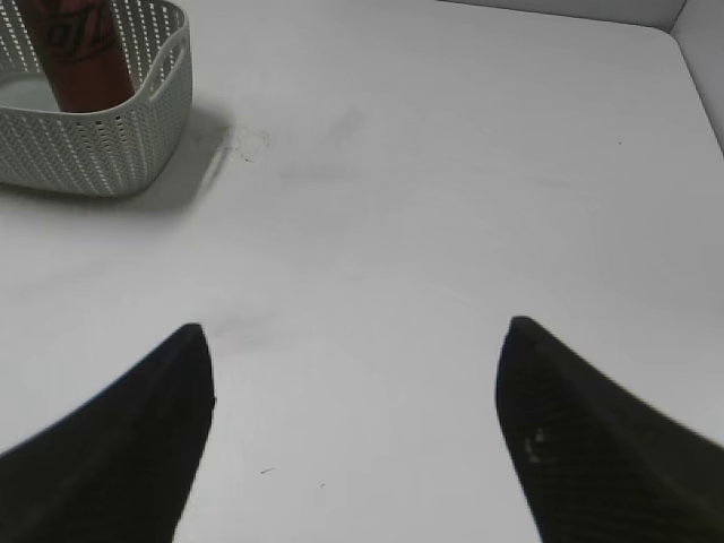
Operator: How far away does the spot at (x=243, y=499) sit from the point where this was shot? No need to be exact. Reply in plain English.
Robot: About 0.29 meters.
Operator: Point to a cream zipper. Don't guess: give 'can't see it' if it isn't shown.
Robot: can't see it
